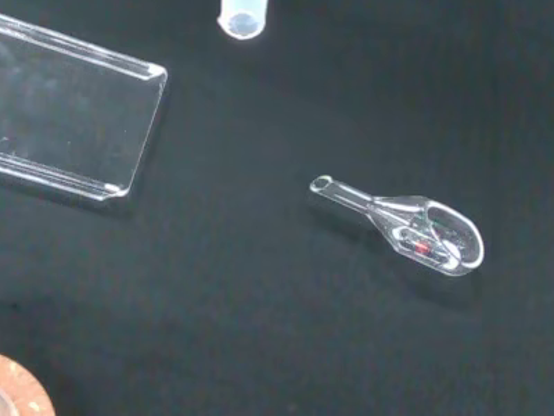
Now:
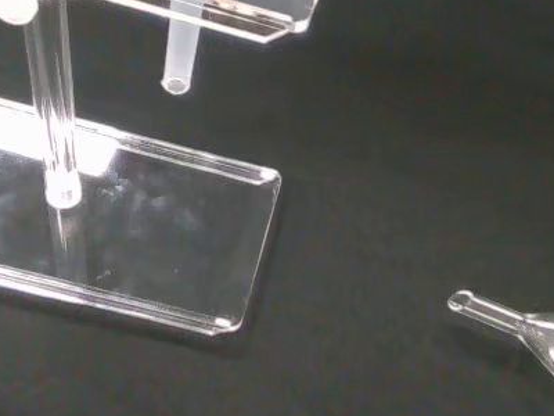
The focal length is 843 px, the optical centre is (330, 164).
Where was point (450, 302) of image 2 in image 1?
[312, 185]
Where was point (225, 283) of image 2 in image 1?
[113, 157]
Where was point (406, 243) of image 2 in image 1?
[277, 138]
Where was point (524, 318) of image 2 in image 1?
[373, 199]
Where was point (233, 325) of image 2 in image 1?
[121, 190]
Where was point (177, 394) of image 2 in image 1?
[68, 243]
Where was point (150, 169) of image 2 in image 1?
[46, 57]
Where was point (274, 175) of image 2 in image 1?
[161, 71]
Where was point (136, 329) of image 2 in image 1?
[31, 188]
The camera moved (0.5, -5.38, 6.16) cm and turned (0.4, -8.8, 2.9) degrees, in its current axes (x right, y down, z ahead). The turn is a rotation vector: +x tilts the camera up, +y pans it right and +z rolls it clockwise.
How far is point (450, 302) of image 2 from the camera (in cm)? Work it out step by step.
In image 1: (312, 185)
Lens distortion: small
Corrected for the turn = (312, 185) rotated by (-0.4, 8.8, -2.9) degrees = (443, 189)
Shift in y = 189 - 302 = -113 px
Pixels from centre = 189 - 164 = 25 px
Depth = (focal length · move down - pixels from centre · move ahead) / shift = (843 · (-5.38) - 25 · 6.16) / (-113) = (-4535.34 - 154) / (-113) = -4689.34 / (-113) = 41.5 cm
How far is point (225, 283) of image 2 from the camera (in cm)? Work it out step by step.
In image 1: (113, 157)
Lens distortion: small
Corrected for the turn = (113, 157) rotated by (-0.4, 8.8, -2.9) degrees = (247, 170)
Shift in y = 170 - 283 = -113 px
Pixels from centre = 170 - 164 = 6 px
Depth = (focal length · move down - pixels from centre · move ahead) / shift = (843 · (-5.38) - 6 · 6.16) / (-113) = (-4535.34 - 36.96) / (-113) = -4572.3 / (-113) = 40.5 cm
